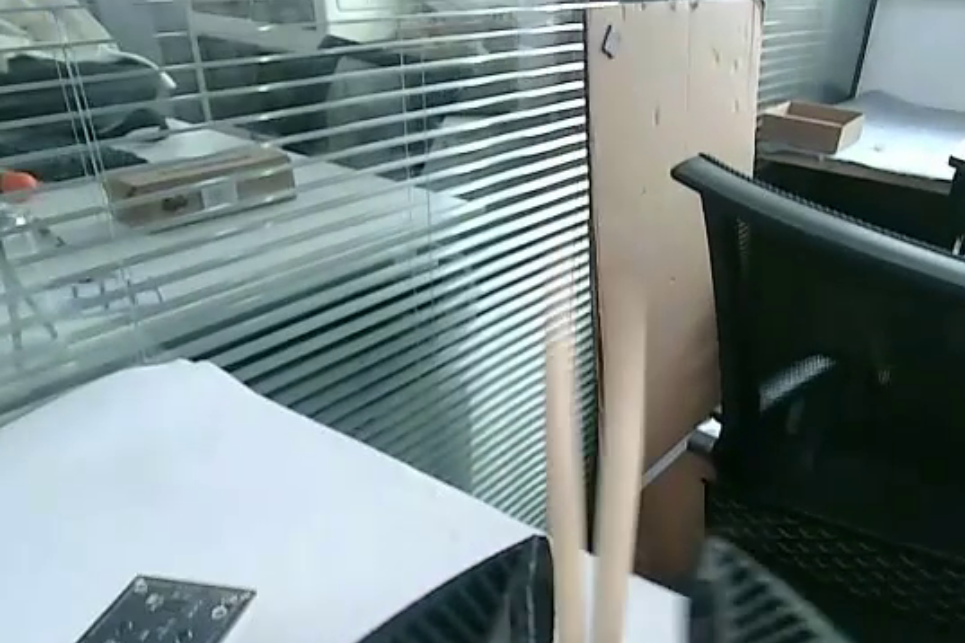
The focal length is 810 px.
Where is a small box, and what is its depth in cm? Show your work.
Location: (169, 193)
Edges: (111, 203), (291, 170)
Apparent size = √((291 - 111)² + (203 - 170)²) = 183 px
Physical size ≈ 17.0 cm
Distance from the camera = focal length × physical size / apparent size = 810 × 17.0 / 183 = 75.2 cm
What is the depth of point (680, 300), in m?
1.295
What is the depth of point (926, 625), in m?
0.688
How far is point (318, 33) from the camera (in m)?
0.786
